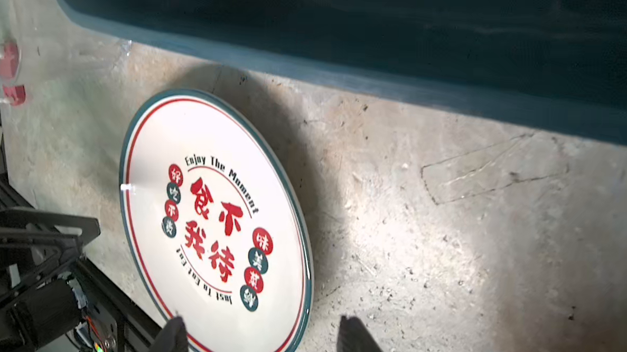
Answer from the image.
> Taking min over x of the image's centre point and the white plate near (217,229), which would be picked, the object or the centre?
The object.
> Going by the picture, should the white plate near (217,229) be shifted right or left to make it less off-centre?
Right.
